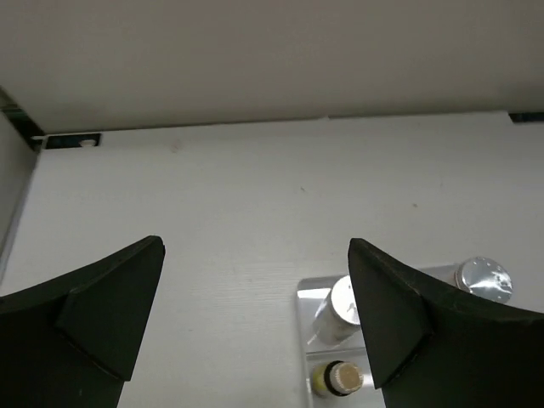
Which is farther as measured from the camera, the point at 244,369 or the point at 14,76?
the point at 14,76

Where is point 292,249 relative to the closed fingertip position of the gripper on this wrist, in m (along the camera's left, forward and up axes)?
(-0.051, 0.411, -0.054)

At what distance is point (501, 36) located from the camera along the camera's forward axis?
57.3cm

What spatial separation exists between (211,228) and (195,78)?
0.276 meters

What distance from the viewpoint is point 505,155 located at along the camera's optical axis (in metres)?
0.656

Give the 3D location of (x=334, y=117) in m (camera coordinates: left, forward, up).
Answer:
(-0.147, 0.711, 0.191)

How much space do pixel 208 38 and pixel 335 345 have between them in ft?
1.703

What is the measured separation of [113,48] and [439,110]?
655 mm

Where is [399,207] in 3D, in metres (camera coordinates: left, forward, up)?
(-0.240, 0.599, -0.001)

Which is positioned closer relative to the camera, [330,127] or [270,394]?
[270,394]

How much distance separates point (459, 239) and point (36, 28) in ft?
2.511

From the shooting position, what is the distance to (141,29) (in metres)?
0.522

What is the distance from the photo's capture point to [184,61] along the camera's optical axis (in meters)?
0.577

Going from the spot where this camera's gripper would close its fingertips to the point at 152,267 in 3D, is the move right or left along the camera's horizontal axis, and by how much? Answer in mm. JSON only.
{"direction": "left", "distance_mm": 42}

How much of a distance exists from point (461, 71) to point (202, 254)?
1.943 ft

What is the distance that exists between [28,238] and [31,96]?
10.57 inches

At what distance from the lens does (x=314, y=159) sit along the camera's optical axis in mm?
647

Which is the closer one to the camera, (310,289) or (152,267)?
(152,267)

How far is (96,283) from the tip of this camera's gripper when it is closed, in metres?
0.070

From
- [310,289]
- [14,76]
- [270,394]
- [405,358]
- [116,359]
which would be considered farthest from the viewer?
[14,76]

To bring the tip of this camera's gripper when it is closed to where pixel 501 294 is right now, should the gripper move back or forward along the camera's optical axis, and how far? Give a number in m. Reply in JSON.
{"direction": "forward", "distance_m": 0.220}

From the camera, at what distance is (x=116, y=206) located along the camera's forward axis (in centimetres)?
59.6

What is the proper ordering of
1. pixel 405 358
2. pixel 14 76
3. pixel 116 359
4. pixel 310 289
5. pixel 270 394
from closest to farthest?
pixel 405 358 < pixel 116 359 < pixel 270 394 < pixel 310 289 < pixel 14 76

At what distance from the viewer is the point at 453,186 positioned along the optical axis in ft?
2.035

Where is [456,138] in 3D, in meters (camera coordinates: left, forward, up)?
(-0.388, 0.674, 0.139)

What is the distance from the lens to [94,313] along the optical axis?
0.094m

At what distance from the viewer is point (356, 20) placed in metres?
0.532
